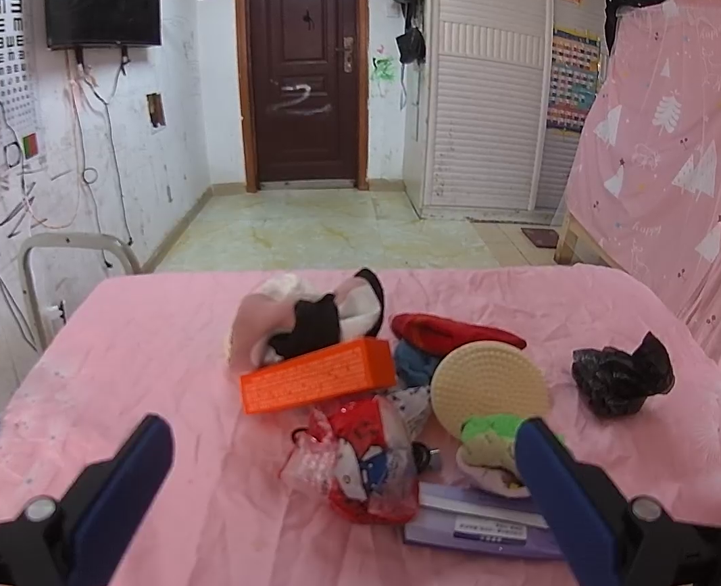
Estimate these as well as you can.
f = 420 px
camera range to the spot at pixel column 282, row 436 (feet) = 0.7
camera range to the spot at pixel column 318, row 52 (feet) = 8.5
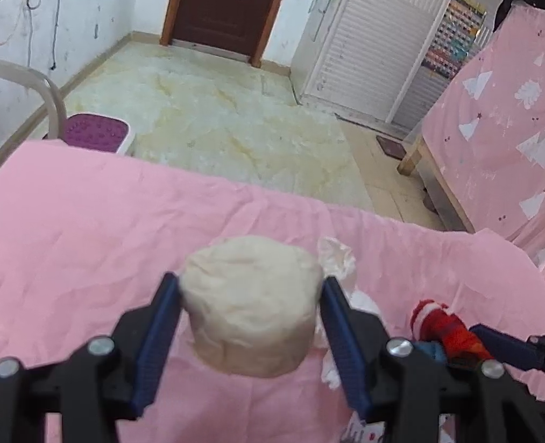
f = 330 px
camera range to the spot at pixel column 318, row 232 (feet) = 0.8
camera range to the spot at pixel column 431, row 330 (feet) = 0.6
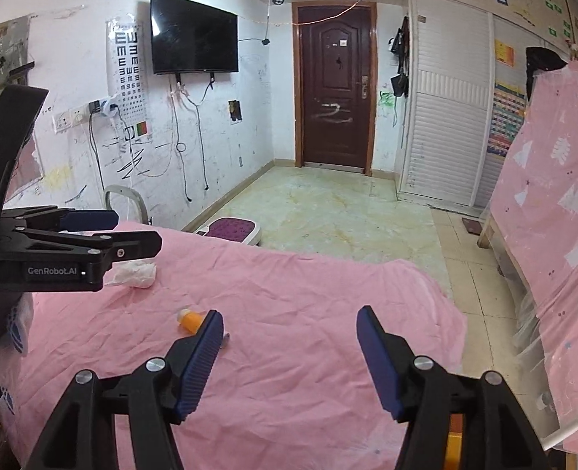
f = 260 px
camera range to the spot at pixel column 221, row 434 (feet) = 0.5
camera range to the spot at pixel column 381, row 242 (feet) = 5.6
